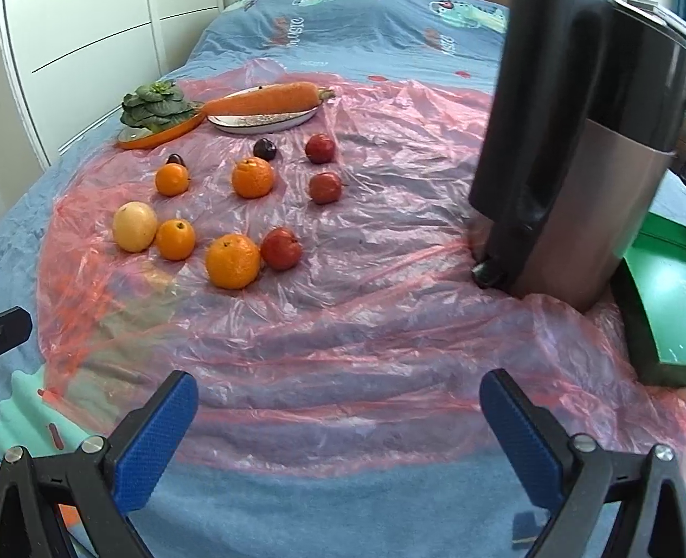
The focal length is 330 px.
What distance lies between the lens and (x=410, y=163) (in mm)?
338

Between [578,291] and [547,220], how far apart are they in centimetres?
7.1

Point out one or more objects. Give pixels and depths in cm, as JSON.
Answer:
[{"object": "tall black-and-steel kettle", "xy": [577, 138], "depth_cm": 14.3}, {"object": "yellow fruit", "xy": [134, 226], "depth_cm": 27.6}]

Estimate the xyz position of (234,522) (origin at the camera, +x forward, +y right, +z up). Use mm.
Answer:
(137, -58, -131)

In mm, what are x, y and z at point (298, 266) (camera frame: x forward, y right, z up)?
(263, -35, 10)

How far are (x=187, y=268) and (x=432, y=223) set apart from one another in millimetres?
218

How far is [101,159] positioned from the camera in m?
0.418

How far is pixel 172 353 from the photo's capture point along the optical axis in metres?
0.210

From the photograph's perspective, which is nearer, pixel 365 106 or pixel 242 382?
pixel 242 382

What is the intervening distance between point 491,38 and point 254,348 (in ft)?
4.245

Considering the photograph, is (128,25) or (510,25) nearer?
(510,25)

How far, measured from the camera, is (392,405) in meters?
0.187

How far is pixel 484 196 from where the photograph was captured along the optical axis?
0.529ft

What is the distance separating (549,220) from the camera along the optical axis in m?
0.191

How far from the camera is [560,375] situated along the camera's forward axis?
179 millimetres

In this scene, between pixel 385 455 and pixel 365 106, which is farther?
pixel 365 106

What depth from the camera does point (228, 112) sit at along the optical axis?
44.7 centimetres

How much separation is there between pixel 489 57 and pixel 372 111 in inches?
31.84
